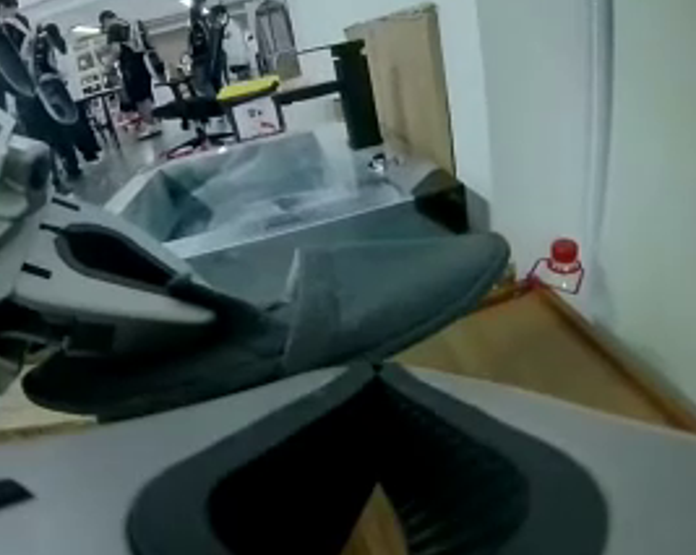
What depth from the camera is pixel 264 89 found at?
6.761ft

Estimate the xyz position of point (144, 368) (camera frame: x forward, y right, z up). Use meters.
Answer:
(0.193, -0.101, -0.049)

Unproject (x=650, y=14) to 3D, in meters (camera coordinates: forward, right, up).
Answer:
(0.271, 0.310, 0.248)

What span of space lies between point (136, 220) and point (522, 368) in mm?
609

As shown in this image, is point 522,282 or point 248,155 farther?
point 248,155

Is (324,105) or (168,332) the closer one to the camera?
(168,332)

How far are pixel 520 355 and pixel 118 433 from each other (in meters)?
0.39

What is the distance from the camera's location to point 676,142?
0.31m

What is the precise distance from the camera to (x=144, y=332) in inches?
7.23

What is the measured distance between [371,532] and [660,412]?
26.2cm

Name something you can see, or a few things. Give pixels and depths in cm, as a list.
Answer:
- slipper (348, 282): 22.7 cm

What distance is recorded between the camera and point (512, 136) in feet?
1.31

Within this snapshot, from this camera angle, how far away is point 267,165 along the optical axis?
0.81 m

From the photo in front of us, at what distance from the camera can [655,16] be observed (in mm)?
268

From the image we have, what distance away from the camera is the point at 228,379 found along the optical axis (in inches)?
7.77

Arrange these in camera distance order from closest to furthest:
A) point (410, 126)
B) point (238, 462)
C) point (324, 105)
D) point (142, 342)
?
point (238, 462)
point (142, 342)
point (410, 126)
point (324, 105)

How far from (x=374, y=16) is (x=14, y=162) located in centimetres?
71.6

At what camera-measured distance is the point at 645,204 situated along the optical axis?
38.4cm
